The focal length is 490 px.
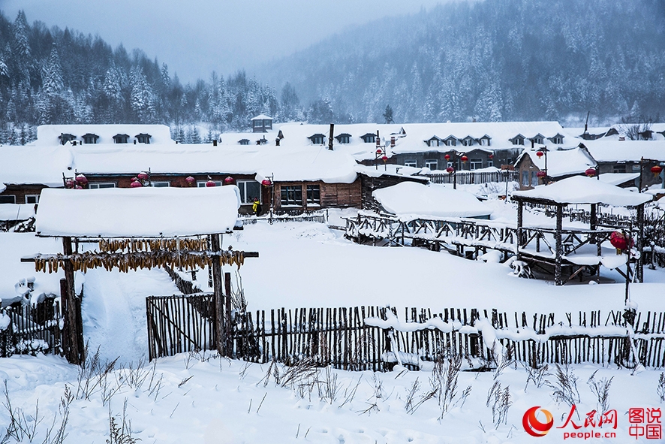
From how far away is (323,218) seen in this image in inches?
1205

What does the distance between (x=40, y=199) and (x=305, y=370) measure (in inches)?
222

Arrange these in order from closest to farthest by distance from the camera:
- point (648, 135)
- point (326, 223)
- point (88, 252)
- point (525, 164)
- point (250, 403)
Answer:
point (250, 403) → point (88, 252) → point (326, 223) → point (525, 164) → point (648, 135)

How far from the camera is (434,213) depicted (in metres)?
23.0

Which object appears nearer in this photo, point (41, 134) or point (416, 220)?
point (416, 220)

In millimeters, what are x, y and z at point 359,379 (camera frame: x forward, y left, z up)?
(7461, -420, -2417)

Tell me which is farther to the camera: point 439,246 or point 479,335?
point 439,246

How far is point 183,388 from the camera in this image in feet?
22.8

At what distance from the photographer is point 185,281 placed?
1316cm

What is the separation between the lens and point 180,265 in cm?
895

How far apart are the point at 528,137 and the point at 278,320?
63.2m

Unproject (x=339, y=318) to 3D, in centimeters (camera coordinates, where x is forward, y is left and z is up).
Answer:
(914, -13, -182)

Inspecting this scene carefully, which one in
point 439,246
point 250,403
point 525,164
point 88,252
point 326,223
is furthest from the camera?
point 525,164

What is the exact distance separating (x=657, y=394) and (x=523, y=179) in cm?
4610

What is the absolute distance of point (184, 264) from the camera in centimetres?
880

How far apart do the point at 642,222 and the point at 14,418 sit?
55.1ft

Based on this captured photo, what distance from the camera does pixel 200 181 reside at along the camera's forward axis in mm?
34562

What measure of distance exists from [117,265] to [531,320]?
8.98 meters

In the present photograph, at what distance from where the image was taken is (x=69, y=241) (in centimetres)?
873

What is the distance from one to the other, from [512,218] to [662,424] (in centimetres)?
2407

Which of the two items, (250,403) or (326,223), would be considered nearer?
(250,403)

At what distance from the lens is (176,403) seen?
253 inches

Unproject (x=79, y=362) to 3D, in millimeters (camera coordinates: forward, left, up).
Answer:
(9125, 4751, -2633)
